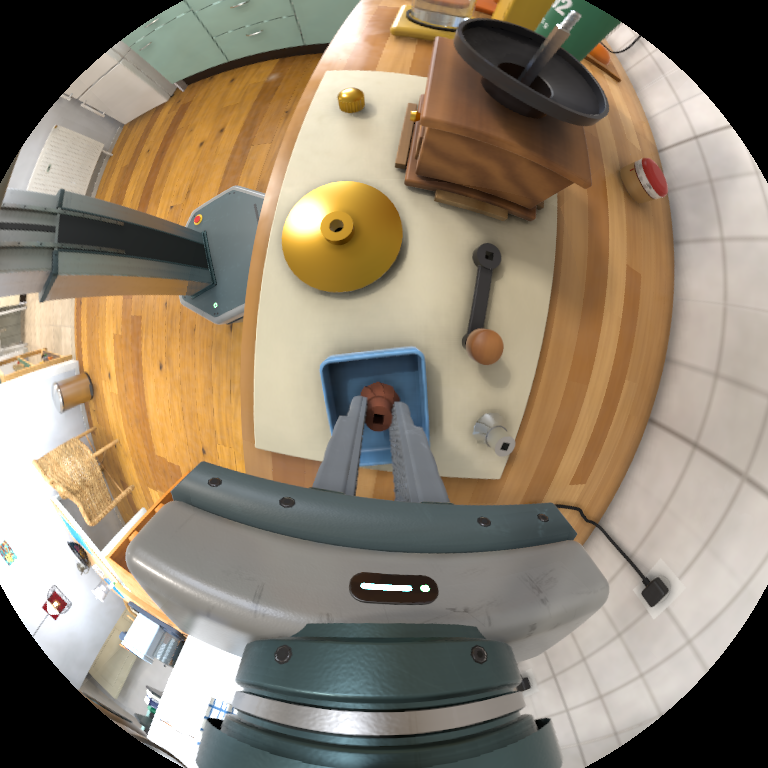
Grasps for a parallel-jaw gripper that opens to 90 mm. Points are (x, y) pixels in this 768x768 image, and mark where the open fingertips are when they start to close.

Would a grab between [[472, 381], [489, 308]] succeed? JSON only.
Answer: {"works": true}

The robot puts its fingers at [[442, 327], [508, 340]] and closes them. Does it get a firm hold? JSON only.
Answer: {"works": true}

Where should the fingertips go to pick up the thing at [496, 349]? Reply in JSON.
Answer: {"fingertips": [[466, 370], [483, 316]]}

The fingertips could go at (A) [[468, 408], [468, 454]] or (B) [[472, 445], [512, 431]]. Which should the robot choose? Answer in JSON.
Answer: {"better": "B", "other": "slips"}

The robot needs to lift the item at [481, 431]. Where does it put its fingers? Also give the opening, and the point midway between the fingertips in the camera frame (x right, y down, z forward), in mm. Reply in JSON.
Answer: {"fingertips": [[488, 459], [493, 397]], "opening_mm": 68, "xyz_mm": [106, 46, 241]}

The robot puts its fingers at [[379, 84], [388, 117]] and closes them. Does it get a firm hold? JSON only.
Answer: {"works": false, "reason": "misses"}

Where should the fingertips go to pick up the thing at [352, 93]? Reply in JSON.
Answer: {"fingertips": [[329, 107], [375, 101]]}

